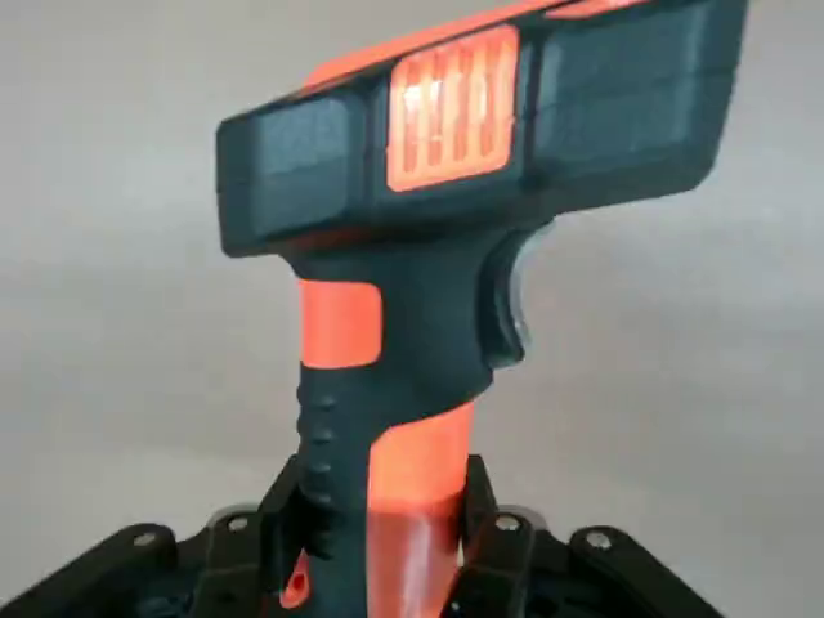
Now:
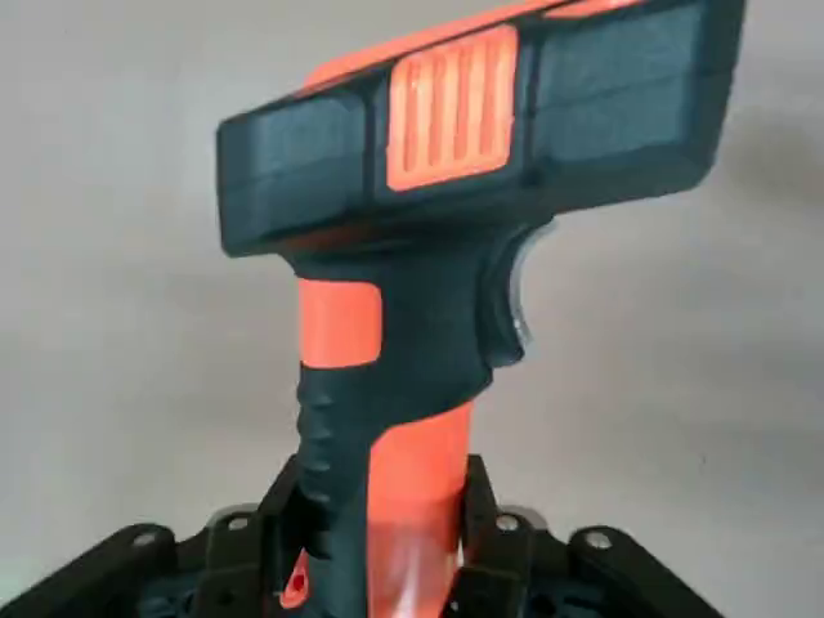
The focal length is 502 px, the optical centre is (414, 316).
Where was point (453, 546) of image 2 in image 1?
moved
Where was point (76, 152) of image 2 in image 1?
[181, 318]
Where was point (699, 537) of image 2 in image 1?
out of view
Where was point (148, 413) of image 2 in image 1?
hidden
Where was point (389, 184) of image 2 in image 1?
moved
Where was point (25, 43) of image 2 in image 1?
[115, 200]
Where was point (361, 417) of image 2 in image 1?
moved
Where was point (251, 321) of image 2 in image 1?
hidden
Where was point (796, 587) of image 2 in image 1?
out of view
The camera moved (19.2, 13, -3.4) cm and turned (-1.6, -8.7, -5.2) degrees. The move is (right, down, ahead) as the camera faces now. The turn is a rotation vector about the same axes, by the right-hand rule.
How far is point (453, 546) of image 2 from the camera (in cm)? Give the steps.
Match in image 1: it moved, so can't triangulate
Depth by eye ≈ 12.7 cm
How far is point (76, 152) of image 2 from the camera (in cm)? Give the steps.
Match in image 1: (181, 318)
Lens distortion: small
Without the rotation = (181, 318) rotated by (1.6, 8.7, 5.2) degrees = (269, 288)
Disparity in x = 269 − 76 = 193 px
Pixels from centre = 269 − 414 = -145 px
Depth = (focal length × move right − pixels from centre × move ahead) / disparity = (502 × 19.2 − (-145) × (-3.4)) / 193 = (9638.4 − 493) / 193 = 9145.4 / 193 = 47.4 cm
